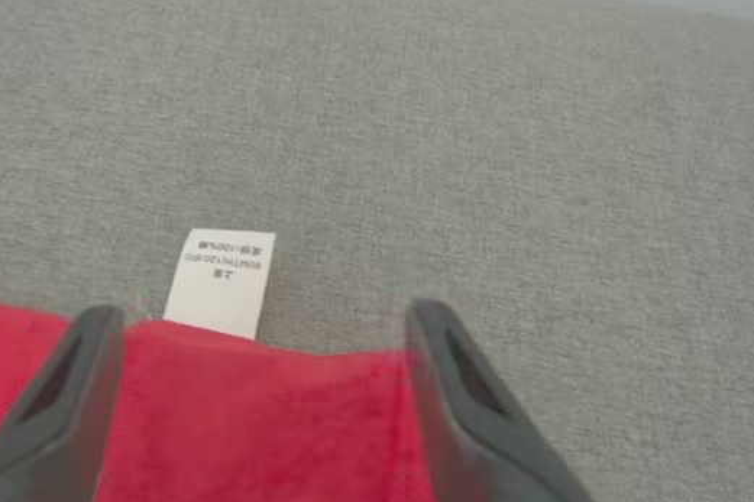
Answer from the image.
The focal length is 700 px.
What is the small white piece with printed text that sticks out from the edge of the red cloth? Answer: A fabric care label
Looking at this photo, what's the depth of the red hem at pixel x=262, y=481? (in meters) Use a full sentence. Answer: The photo places the red hem at pixel x=262, y=481 at a depth of 0.173 m.
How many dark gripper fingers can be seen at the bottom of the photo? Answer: Two
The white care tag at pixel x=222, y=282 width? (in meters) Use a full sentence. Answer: The white care tag at pixel x=222, y=282 is roughly 0.027 m across.
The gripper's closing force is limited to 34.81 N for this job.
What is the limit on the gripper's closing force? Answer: The closing force is limited to 34.81 N.
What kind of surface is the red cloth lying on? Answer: It is lying on a plain grey surface that looks like woven fabric.
